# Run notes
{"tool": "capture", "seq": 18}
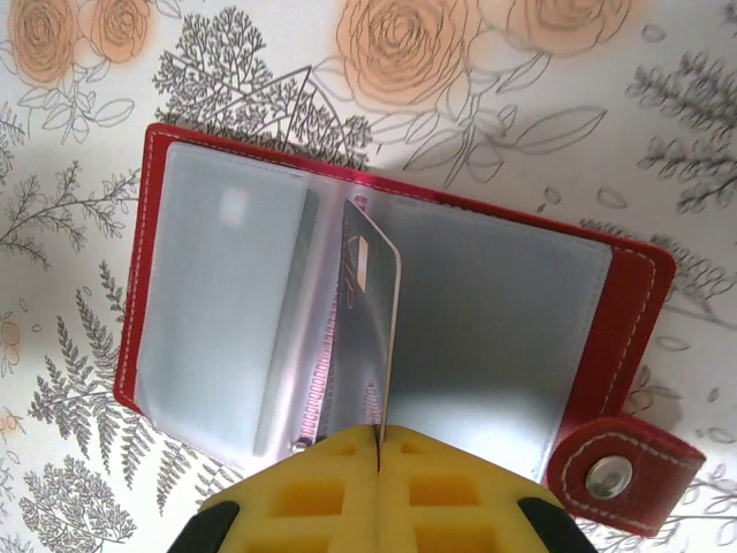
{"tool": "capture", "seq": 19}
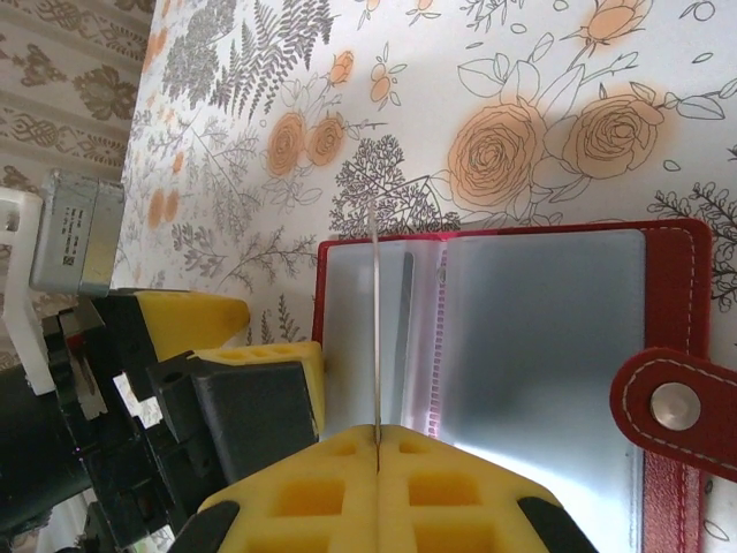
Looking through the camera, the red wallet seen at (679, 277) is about 118 mm away.
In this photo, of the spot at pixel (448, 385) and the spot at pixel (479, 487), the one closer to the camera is the spot at pixel (479, 487).
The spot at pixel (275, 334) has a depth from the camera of 252 mm.
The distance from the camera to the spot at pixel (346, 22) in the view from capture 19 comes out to 243 mm.
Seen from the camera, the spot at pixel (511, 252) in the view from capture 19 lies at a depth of 152 mm.
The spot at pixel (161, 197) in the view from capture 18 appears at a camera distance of 147 mm.
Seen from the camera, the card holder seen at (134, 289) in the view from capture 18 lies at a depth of 162 mm.
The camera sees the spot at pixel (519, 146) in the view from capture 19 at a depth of 158 mm.
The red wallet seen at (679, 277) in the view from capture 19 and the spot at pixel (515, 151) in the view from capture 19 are 68 mm apart.
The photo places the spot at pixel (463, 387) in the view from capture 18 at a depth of 117 mm.
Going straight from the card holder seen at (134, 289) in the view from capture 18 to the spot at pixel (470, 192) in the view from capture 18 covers 124 mm.
